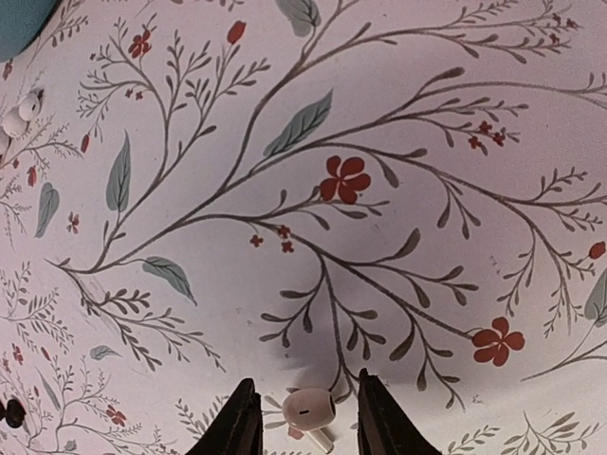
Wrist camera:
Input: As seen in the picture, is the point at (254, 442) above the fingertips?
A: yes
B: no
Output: B
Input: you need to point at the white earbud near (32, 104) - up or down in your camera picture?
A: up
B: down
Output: A
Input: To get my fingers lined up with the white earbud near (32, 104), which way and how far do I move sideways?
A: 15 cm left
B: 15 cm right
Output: A
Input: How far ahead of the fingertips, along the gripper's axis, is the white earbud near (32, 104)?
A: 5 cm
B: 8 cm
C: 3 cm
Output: B
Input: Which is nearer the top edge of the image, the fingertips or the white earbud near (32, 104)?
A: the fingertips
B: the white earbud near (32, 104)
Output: B
